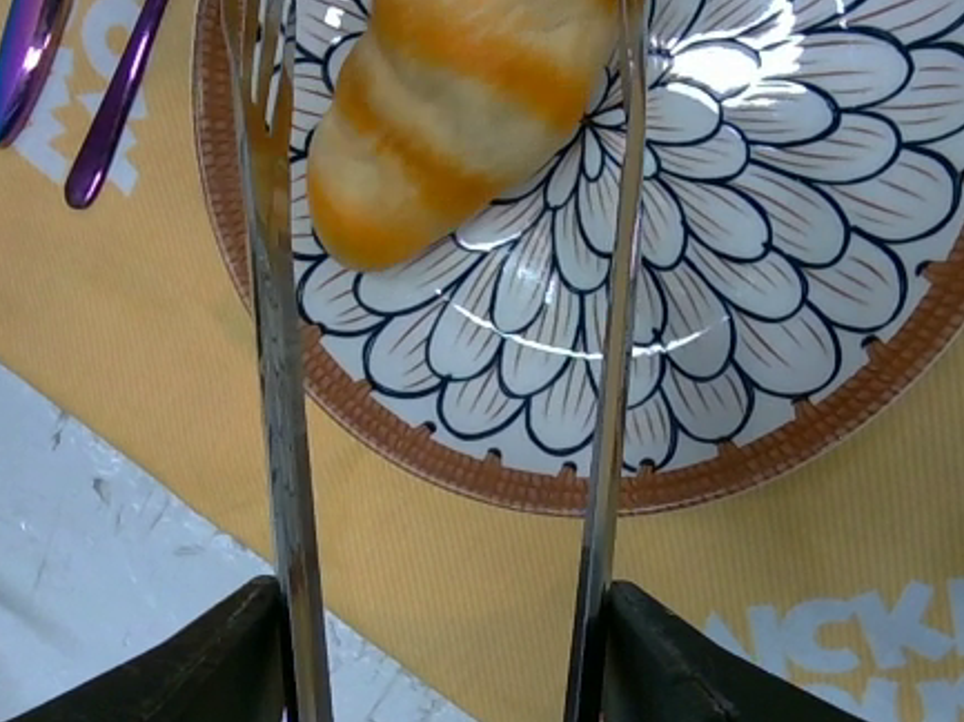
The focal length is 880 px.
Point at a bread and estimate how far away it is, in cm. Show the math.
Pixel: (459, 88)
Endpoints: (350, 49), (566, 139)
Apparent size = sqrt((566 - 350)^2 + (139 - 49)^2) = 234 px
Actual size: about 5.8 cm
Depth = focal length * actual size / apparent size = 880 * 5.8 / 234 = 21.8 cm
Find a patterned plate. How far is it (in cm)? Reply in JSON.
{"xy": [804, 277], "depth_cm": 22.3}
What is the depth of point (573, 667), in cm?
23.9
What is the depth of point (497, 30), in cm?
19.5
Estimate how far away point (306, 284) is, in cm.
25.7
